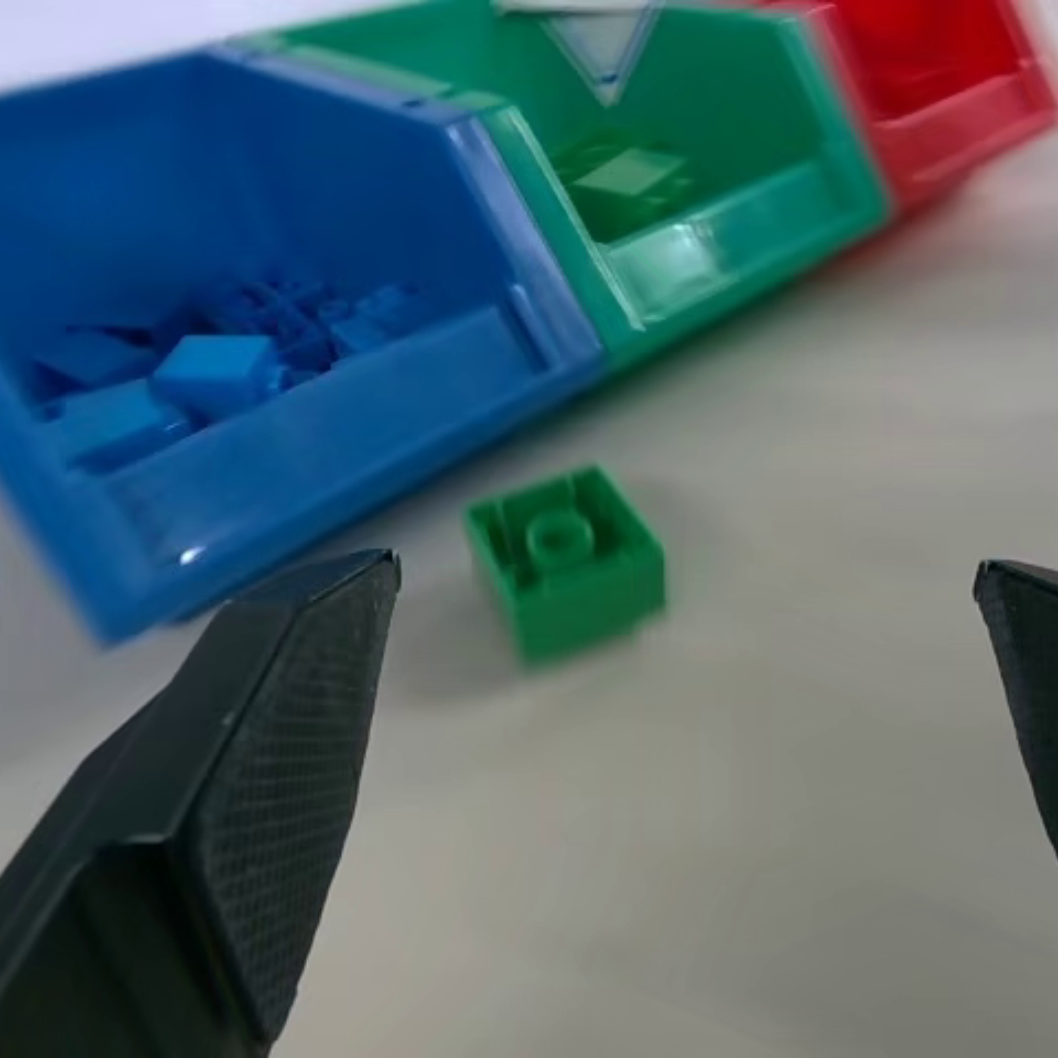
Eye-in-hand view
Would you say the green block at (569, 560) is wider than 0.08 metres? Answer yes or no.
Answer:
no
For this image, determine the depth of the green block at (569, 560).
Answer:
That's 175 millimetres.
